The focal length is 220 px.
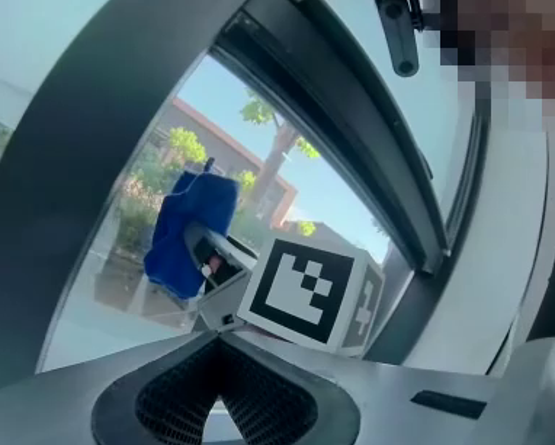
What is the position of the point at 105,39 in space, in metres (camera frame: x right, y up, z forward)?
(-0.099, 0.120, 0.086)

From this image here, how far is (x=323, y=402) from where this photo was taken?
0.183 feet

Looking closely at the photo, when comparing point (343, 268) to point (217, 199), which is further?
point (217, 199)

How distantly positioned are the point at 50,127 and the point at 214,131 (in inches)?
8.80

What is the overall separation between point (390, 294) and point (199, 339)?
32.53 inches

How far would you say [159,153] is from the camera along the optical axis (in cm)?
24.8

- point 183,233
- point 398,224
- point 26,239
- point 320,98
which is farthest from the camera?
point 398,224

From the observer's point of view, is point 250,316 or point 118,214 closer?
point 250,316

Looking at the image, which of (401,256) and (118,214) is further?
(401,256)

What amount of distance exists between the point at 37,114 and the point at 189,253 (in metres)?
0.186

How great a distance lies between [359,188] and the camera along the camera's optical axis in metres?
0.457

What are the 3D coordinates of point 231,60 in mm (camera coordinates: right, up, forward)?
(-48, 216, 250)

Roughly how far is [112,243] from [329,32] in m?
0.395

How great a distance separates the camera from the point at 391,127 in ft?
1.154

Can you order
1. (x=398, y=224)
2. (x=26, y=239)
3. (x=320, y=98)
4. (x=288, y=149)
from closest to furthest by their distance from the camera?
(x=26, y=239) → (x=320, y=98) → (x=288, y=149) → (x=398, y=224)

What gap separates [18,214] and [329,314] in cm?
20.7

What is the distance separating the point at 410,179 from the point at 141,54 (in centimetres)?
48.4

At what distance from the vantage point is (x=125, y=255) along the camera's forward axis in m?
0.249

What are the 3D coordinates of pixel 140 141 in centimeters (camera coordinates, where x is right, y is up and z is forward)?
(-8.8, 5.6, 12.2)

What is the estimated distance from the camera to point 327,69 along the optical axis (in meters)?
0.250

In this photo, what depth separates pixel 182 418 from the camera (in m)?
0.063

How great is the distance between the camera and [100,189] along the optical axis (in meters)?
0.112

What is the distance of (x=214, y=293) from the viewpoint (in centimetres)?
15.9
